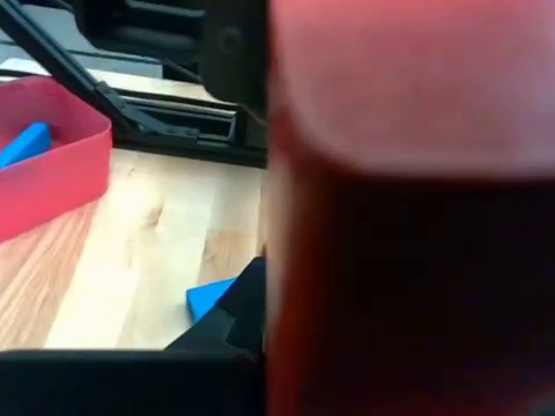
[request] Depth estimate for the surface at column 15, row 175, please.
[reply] Its depth is about 0.250 m.
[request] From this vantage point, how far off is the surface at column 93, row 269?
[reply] About 0.274 m from the camera.
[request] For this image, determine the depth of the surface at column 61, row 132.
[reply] Its depth is about 0.361 m.
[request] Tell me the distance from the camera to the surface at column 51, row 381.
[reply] I'd say 0.033 m.
